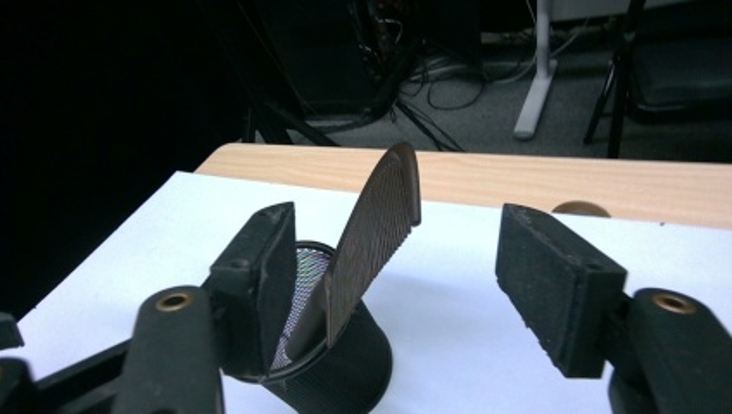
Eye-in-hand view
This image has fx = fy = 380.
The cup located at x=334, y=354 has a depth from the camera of 0.20 meters.
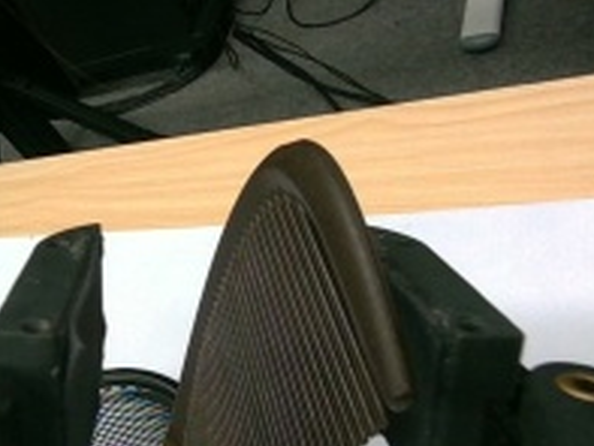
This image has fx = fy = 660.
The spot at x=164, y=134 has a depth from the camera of 1.58 meters.
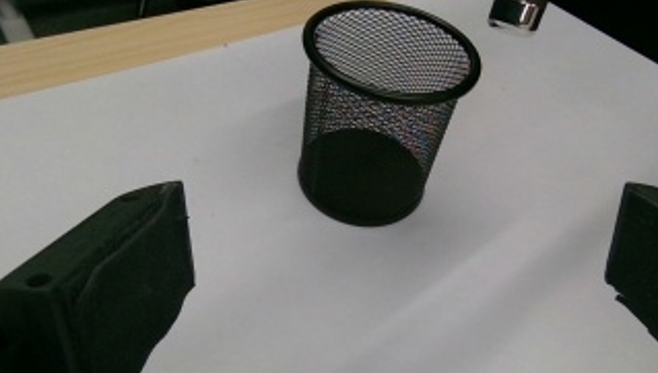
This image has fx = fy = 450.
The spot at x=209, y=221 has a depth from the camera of 0.26 meters.
